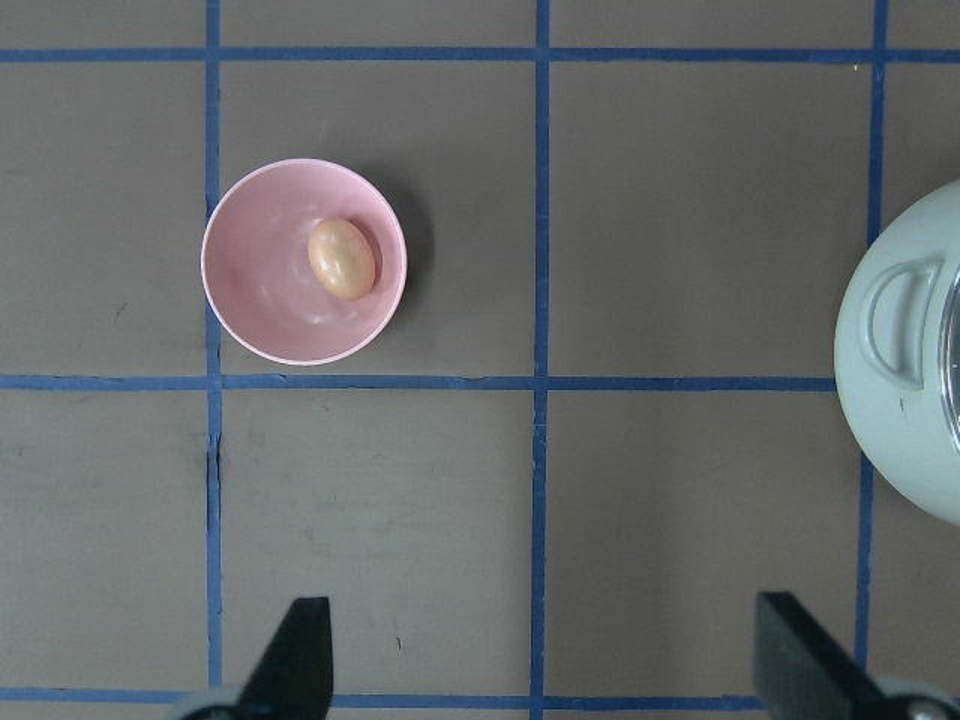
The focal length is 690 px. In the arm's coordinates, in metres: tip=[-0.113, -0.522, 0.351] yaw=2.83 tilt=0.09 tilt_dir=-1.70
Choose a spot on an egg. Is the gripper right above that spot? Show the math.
Egg: pixel (338, 248)
Spot straight below the gripper: (509, 432)
Gap right in the picture ≈ -0.115 m
Gap up in the picture ≈ 0.130 m
Picture right, in the arm's axes = (cos(yaw), sin(yaw)) = (cos(2.83), sin(2.83)) = (-0.952, 0.307)
Picture up, in the arm's axes = (-sin(yaw), cos(yaw)) = (-0.307, -0.952)
Move = gap right · picture right + gap up · picture up = -0.115 · (-0.952, 0.307) + 0.130 · (-0.307, -0.952) = (0.070, -0.159) m
Target = tip + move = (-0.113, -0.522) + (0.070, -0.159) = (-0.043, -0.681) m
Length of the move = √(0.070² + (-0.159)²) = 0.174 m
Lined up (within 0.02 m)? 0.174 ≥ 0.02, so no
